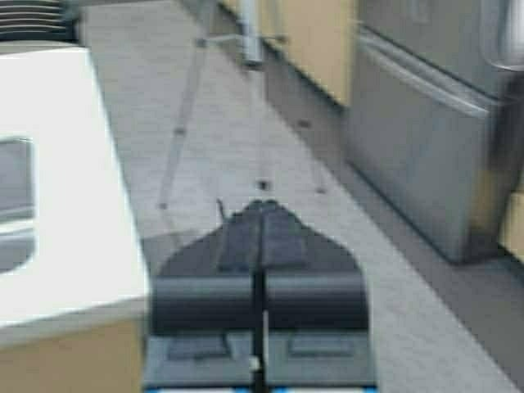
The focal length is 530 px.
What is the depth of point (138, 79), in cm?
330.6
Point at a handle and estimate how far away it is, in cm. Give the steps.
Pixel: (450, 94)
Edge pixels: (415, 89), (428, 66)
Apparent size = sqrt((428 - 415)**2 + (89 - 66)**2) = 26 px
Actual size ~ 8.9 cm
Distance from the camera = focal length * actual size / apparent size = 530 * 8.9 / 26 = 181.4 cm
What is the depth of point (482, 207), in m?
1.798
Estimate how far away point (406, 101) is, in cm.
196.0
